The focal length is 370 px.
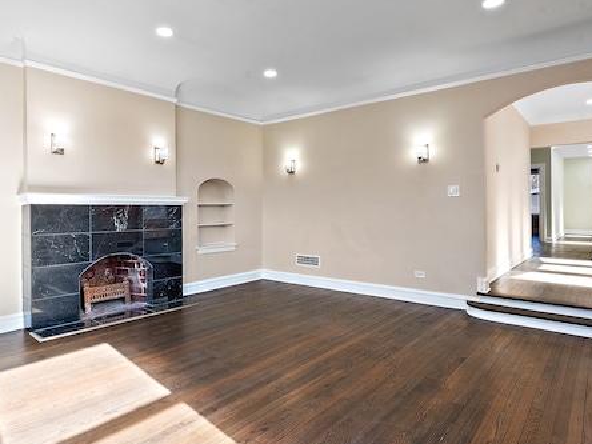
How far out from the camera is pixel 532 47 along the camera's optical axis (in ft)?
13.3

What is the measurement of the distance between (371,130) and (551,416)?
13.5ft

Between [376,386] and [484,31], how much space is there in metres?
3.39

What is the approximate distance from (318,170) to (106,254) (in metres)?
3.50

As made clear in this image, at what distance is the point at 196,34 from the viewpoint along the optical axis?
138 inches

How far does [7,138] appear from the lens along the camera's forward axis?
3809 mm

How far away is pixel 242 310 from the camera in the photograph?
15.9 ft

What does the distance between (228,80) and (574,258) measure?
7.54m

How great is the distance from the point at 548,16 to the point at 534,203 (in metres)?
11.4

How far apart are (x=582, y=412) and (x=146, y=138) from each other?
17.0 feet

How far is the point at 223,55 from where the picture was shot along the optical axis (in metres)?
4.04

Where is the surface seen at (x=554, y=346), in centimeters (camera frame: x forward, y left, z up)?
(378, -244, -118)

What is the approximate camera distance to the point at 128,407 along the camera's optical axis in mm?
2458

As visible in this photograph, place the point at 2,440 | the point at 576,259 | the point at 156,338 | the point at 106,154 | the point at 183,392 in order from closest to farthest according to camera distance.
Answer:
the point at 2,440, the point at 183,392, the point at 156,338, the point at 106,154, the point at 576,259

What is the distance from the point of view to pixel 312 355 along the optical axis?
342cm

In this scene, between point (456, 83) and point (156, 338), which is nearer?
point (156, 338)

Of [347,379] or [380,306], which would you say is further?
[380,306]

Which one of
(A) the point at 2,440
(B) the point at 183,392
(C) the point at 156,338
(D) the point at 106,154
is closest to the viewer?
(A) the point at 2,440

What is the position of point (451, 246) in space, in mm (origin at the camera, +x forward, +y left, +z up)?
(5027, -1999, -309)

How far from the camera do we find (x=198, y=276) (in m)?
5.78

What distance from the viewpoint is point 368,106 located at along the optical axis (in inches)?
223

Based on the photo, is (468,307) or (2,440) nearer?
(2,440)

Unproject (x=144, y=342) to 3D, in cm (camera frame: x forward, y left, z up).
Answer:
(365, 154, -121)
